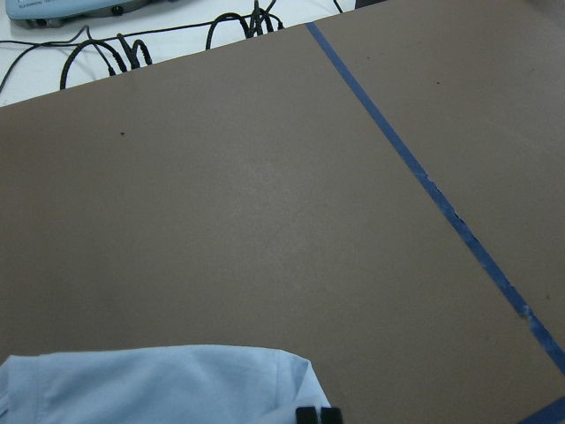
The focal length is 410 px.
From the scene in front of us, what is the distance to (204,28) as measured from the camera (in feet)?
1.994

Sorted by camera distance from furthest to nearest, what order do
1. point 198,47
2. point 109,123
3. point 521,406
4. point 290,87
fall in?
point 198,47 → point 290,87 → point 109,123 → point 521,406

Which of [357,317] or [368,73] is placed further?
[368,73]

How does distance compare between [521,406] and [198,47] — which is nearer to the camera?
[521,406]

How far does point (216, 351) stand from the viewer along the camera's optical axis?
0.847 feet

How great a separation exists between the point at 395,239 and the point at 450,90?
17.7cm

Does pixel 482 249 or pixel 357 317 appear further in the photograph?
pixel 482 249

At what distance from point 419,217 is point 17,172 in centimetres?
32.7

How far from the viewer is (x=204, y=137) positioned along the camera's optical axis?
0.357 meters

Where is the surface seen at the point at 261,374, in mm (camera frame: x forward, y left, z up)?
(251, 13, -101)

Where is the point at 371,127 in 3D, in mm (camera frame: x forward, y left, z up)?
(363, -78, 74)

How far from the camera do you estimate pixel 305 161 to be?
0.343m

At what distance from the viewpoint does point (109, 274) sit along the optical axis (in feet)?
0.946

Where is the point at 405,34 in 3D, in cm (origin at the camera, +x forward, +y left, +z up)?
(43.3, -13.0, 18.7)

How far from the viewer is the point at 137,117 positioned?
369mm

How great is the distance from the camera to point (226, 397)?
0.804 feet

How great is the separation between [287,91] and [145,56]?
0.205m

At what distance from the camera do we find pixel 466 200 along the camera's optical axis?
322mm

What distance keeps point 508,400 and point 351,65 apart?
31.2cm

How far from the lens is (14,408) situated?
0.793 ft

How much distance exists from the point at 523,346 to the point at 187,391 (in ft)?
0.702

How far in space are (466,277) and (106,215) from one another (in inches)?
10.62

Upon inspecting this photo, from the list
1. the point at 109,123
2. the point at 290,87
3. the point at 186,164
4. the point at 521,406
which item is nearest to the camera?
the point at 521,406
